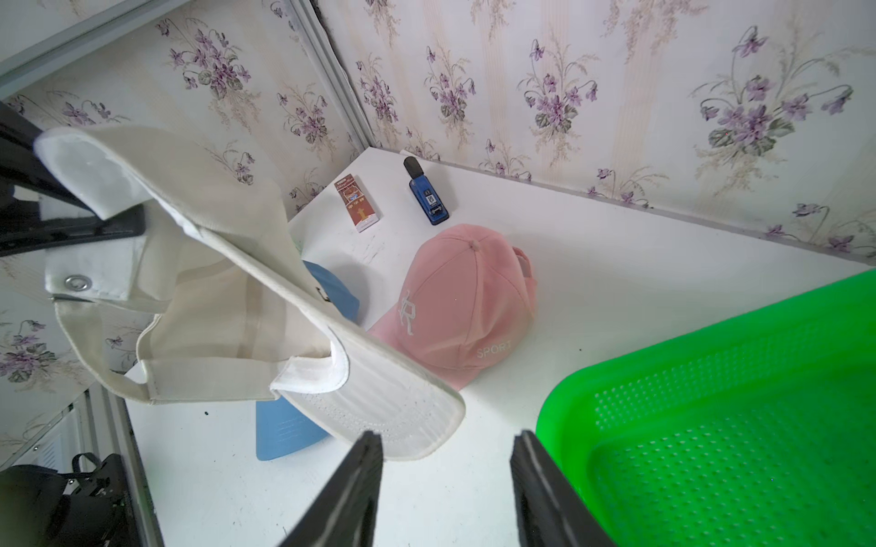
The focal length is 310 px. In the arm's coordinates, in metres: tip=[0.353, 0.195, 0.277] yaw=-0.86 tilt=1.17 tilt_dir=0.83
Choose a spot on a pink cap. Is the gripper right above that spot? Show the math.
Pink cap: pixel (460, 316)
Spot straight below the gripper: (521, 514)
Offset right in the image ≈ -0.034 m
Offset up in the image ≈ 0.164 m
Image right, in the arm's axes = (cos(yaw), sin(yaw)) = (cos(-0.86), sin(-0.86)) = (0.652, -0.758)
Image up, in the arm's axes = (-sin(yaw), cos(yaw)) = (0.758, 0.652)
Move = offset right × image right + offset up × image up = -0.034 × (0.652, -0.758) + 0.164 × (0.758, 0.652) = (0.102, 0.133) m
New position = tip + move = (0.353, 0.195) + (0.102, 0.133) = (0.455, 0.328) m
Distance to move = √(0.102² + 0.133²) = 0.168 m
Lined up (within 0.02 m)? 0.168 ≥ 0.02, so no
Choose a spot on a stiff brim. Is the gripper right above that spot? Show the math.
Stiff brim: pixel (466, 374)
Spot straight below the gripper: (521, 514)
Offset right in the image ≈ -0.044 m
Offset up in the image ≈ 0.129 m
Image right, in the arm's axes = (cos(yaw), sin(yaw)) = (cos(-0.86), sin(-0.86)) = (0.652, -0.758)
Image up, in the arm's axes = (-sin(yaw), cos(yaw)) = (0.758, 0.652)
Move = offset right × image right + offset up × image up = -0.044 × (0.652, -0.758) + 0.129 × (0.758, 0.652) = (0.069, 0.117) m
New position = tip + move = (0.353, 0.195) + (0.069, 0.117) = (0.422, 0.312) m
Distance to move = √(0.069² + 0.117²) = 0.136 m
Lined up (within 0.02 m)? 0.136 ≥ 0.02, so no
